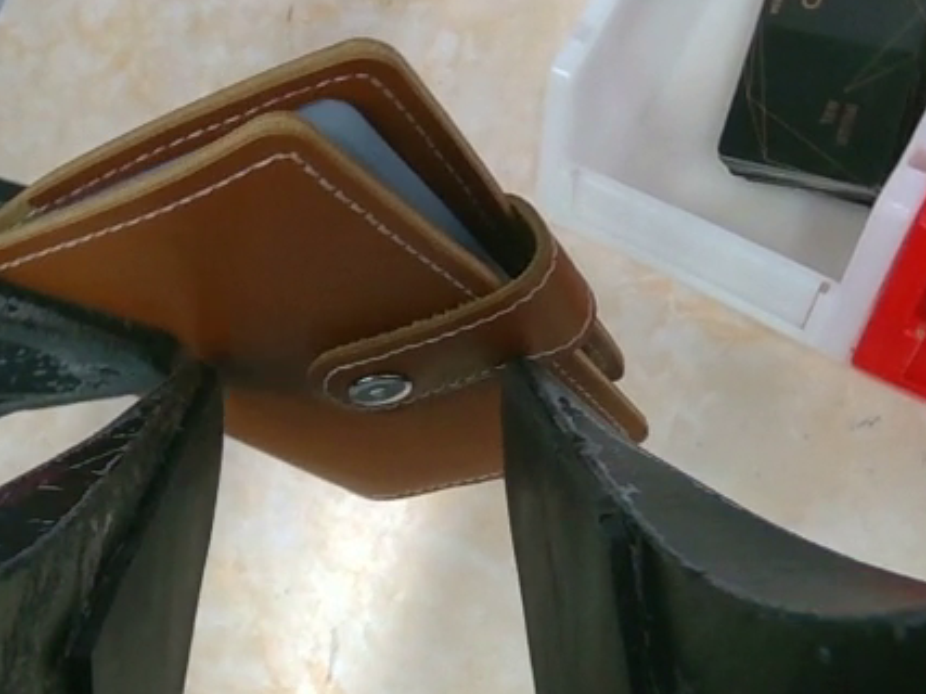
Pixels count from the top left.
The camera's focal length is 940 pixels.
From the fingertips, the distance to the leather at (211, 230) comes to 1.7 inches.
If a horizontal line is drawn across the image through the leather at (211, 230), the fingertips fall below it.
